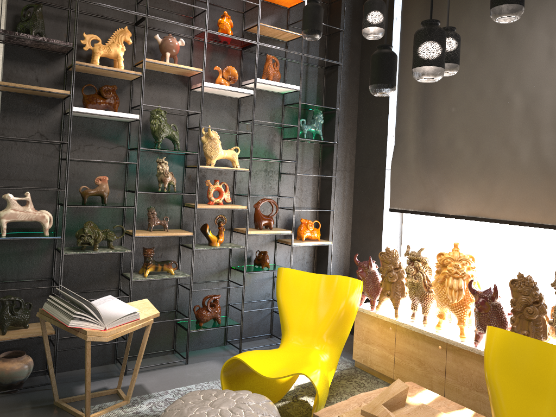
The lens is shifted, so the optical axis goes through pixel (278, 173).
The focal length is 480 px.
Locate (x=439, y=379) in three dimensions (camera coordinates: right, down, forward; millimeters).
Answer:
(1120, 1429, 3330)

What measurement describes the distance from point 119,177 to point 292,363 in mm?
1962

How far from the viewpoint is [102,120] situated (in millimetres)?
3763

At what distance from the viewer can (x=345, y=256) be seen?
16.3ft

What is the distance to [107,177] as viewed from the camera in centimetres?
364

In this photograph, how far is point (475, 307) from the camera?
3.03 metres

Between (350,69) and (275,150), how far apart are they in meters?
1.19

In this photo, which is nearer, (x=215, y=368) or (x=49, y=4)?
(x=49, y=4)

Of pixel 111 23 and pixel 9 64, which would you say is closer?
pixel 9 64

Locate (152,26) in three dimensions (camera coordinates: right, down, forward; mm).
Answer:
(-1036, -1220, 3975)

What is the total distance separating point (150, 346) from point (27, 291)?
43.0 inches

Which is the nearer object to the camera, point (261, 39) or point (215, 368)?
point (215, 368)

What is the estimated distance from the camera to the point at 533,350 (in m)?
2.18

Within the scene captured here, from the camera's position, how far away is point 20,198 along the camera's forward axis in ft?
10.8

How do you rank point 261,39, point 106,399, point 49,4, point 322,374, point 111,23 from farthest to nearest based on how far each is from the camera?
point 261,39
point 111,23
point 49,4
point 106,399
point 322,374

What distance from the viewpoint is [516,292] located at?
9.38 feet

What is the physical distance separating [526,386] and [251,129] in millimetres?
2808

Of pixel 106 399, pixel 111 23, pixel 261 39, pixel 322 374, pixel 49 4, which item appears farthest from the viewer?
pixel 261 39

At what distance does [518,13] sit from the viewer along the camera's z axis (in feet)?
85.1

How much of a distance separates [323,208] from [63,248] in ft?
8.32

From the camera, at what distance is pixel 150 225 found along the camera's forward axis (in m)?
3.87

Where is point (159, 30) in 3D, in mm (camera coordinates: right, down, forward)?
(-987, -1190, 3996)

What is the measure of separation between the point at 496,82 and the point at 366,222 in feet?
5.95
